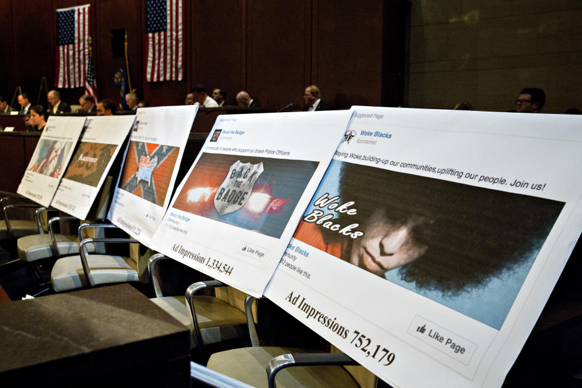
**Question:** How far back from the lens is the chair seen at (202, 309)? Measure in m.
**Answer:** 3.80

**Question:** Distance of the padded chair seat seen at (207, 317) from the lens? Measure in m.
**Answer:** 3.66

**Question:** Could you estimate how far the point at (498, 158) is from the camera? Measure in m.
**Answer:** 2.48

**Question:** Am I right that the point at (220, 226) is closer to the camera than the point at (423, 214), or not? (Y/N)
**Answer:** N

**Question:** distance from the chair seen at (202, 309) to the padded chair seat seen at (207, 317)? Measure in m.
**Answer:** 0.14

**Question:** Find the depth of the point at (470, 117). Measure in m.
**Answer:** 2.60

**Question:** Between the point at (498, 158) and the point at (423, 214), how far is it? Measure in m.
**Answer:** 0.31

